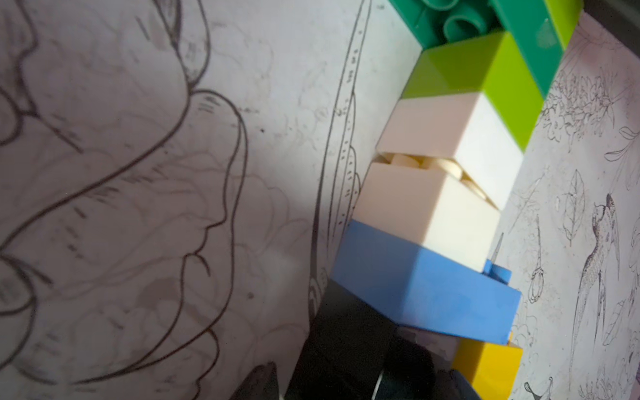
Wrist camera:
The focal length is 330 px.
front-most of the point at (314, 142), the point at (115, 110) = point at (115, 110)
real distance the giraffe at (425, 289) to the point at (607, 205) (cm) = 25.6
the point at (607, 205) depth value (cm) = 23.8
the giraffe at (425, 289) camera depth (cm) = 8.4
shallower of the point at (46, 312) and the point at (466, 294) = point at (46, 312)
